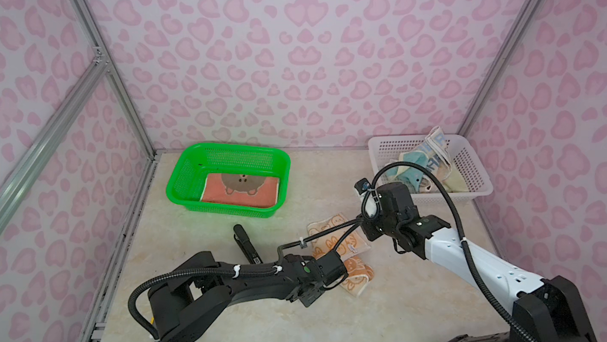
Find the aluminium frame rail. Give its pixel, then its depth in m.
(102, 65), 0.915 m
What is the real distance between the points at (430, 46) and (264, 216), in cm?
72.5
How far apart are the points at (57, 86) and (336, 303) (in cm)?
90.8
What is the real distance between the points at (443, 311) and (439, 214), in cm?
31.9
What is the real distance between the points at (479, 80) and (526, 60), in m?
0.153
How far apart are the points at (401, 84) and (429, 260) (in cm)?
66.6
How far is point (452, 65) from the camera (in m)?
1.002
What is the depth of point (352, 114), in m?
1.144
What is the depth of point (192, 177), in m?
1.124
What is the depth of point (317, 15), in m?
0.897
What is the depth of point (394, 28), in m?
0.926
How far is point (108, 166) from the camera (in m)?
1.014
